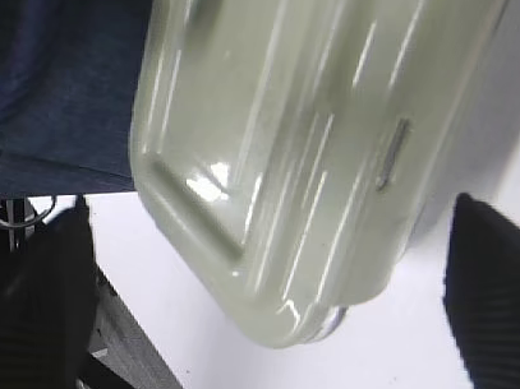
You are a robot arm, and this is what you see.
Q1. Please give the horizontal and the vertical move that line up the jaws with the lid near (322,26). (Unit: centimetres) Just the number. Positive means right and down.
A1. (+1.2, -3.4)

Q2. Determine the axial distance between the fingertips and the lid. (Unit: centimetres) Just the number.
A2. 2.9

